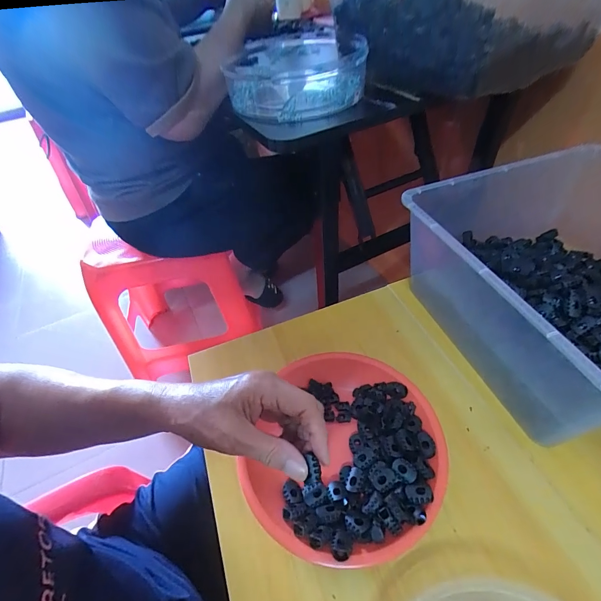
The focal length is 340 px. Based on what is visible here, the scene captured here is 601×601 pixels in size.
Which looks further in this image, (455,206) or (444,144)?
(444,144)

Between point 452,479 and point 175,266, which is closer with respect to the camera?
point 452,479

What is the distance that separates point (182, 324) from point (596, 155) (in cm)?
117.8

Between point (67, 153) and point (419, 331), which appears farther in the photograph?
point (67, 153)

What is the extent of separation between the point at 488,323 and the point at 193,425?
30.3cm

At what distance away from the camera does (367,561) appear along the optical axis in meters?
0.268

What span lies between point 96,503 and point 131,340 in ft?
1.672

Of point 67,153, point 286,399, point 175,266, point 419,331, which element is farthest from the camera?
point 175,266

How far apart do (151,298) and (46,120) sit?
66.2 centimetres

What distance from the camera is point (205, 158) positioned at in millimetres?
549

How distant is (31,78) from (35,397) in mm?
521

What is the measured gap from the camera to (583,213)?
1.638ft

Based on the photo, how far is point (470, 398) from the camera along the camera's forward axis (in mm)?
373

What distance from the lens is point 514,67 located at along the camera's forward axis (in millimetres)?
422

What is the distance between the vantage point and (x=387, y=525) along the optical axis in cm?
27.4

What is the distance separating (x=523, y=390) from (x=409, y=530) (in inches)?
6.71

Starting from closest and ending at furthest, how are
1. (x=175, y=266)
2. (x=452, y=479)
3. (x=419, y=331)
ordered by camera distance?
1. (x=452, y=479)
2. (x=419, y=331)
3. (x=175, y=266)

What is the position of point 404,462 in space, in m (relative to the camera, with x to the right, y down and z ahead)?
(0.094, 0.147, 0.304)

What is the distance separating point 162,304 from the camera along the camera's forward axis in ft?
3.836

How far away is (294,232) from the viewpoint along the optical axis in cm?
78.2

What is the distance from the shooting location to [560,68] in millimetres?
476

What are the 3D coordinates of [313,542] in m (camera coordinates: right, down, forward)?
(0.011, 0.199, 0.277)

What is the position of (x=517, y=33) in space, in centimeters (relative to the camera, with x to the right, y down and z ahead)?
(24.4, -30.0, 37.8)
